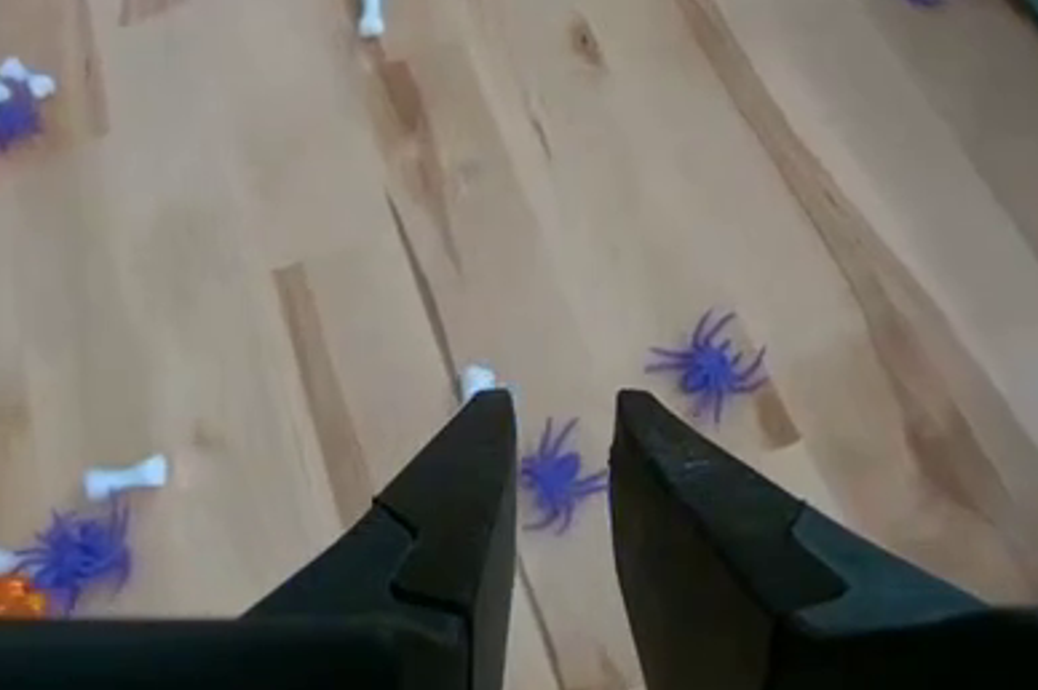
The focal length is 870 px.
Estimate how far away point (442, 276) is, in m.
0.276
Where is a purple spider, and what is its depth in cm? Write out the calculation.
Location: (560, 477)
Opposite edges: (564, 426), (564, 530)
Span in the image = 530 - 426 = 104 px
True span ≈ 2.9 cm
Depth = focal length × true span / span in the image = 870 × 2.9 / 104 = 24.3 cm
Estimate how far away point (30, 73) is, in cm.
33.1
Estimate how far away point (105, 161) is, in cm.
31.1
